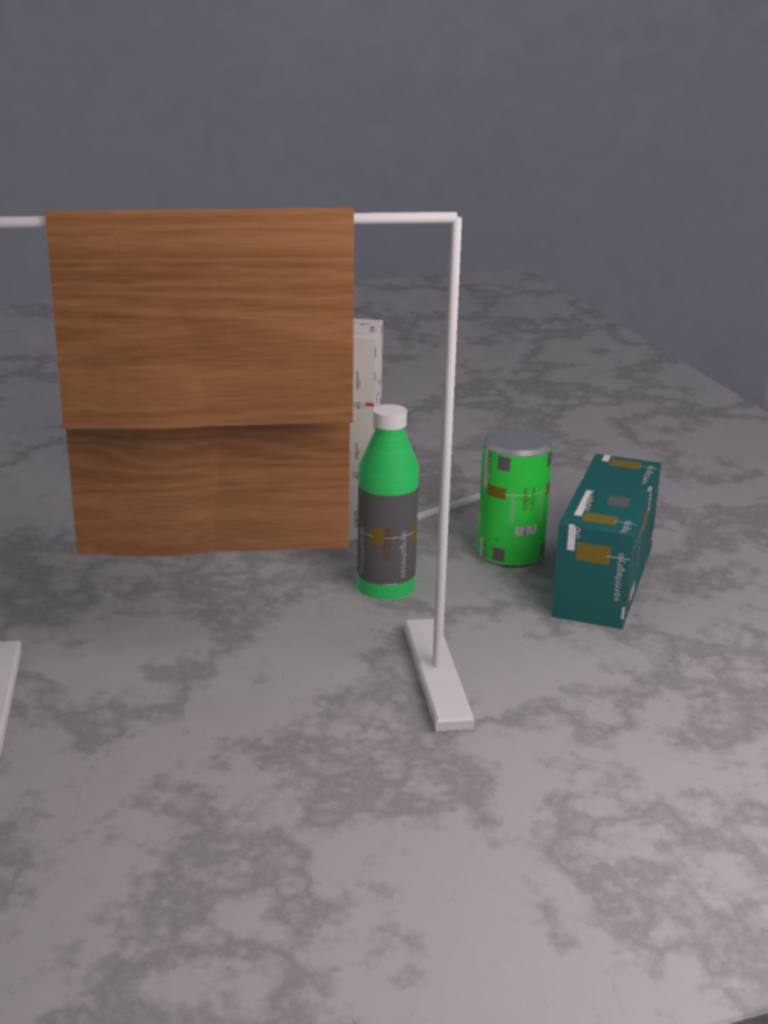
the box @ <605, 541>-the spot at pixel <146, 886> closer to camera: spot at pixel <146, 886>
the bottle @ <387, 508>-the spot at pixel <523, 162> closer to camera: bottle @ <387, 508>
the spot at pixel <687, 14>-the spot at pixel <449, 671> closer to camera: spot at pixel <449, 671>
